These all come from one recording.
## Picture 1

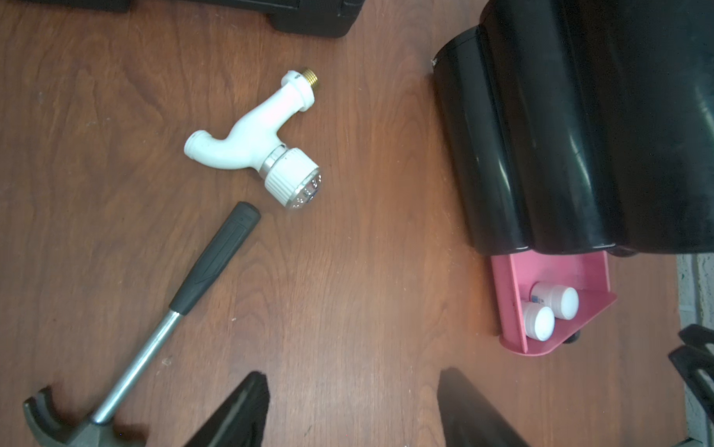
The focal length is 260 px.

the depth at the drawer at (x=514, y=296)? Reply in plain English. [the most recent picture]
I'd estimate 25.8 cm.

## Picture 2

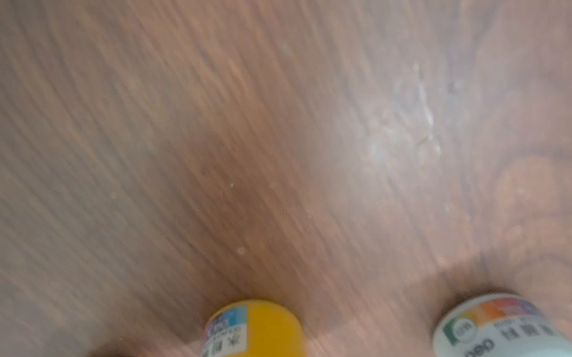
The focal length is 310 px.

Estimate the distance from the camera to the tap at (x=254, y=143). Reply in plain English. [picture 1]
That's 18.1 cm.

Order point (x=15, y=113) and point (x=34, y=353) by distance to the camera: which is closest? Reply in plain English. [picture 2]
Point (x=15, y=113), I think.

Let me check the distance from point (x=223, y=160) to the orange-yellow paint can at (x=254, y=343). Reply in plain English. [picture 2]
Around 4.6 cm, point to point.

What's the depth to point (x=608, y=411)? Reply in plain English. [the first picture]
Close to 36.8 cm.

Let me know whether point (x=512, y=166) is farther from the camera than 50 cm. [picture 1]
No.

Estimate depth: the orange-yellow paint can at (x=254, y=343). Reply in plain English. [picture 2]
I'd say 8.0 cm.

